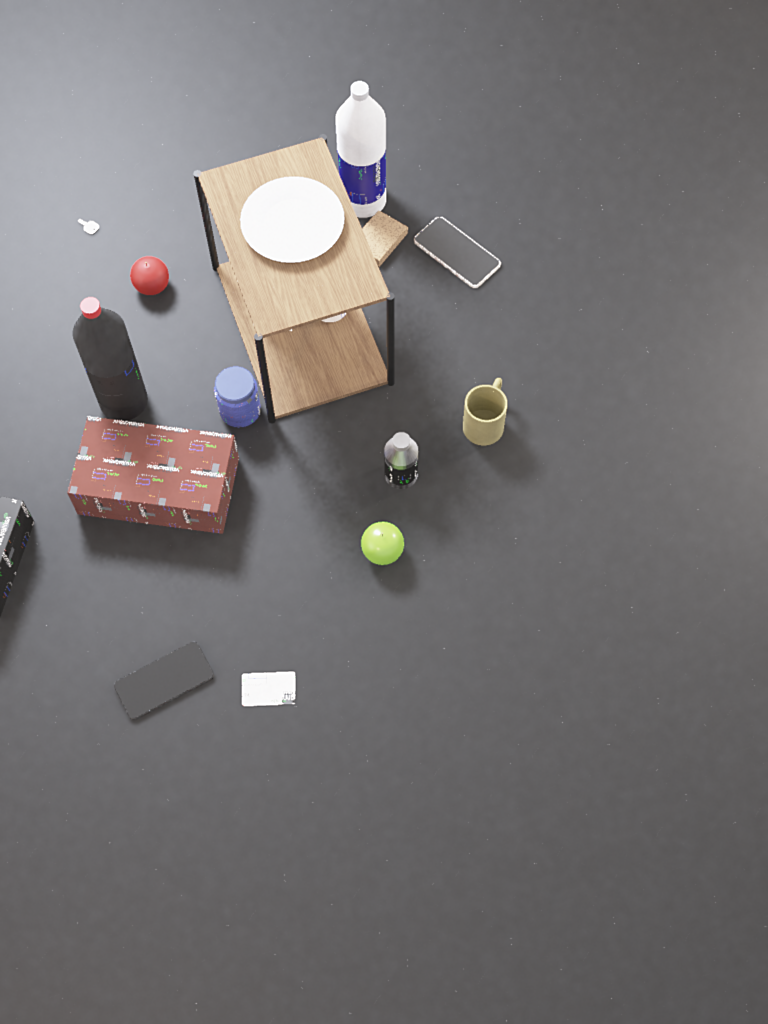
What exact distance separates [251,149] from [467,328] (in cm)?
58.4

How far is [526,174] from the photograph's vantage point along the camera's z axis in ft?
9.120

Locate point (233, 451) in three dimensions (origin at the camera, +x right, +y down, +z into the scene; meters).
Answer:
(-0.259, -0.104, 2.464)

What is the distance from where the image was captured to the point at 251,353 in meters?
2.606

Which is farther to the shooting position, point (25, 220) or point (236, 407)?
point (25, 220)

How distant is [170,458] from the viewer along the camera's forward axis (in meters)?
2.430

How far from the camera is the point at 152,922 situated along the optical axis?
2.197 meters

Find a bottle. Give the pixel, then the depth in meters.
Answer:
[362, 151], 2.562 meters

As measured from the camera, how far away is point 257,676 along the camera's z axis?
2359mm

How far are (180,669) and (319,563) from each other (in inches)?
11.64

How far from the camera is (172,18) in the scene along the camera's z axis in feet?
9.681

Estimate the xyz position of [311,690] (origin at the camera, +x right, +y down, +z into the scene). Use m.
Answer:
(-0.119, 0.293, 2.349)

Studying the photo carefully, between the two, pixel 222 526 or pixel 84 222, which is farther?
pixel 84 222

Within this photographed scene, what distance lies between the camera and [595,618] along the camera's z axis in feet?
7.867

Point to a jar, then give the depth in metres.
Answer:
(237,397), 2.466 metres

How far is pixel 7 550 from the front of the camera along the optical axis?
237.6cm

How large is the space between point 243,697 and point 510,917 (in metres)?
0.551

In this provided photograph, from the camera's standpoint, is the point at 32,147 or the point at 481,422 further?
the point at 32,147

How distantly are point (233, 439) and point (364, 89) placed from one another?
0.647 meters
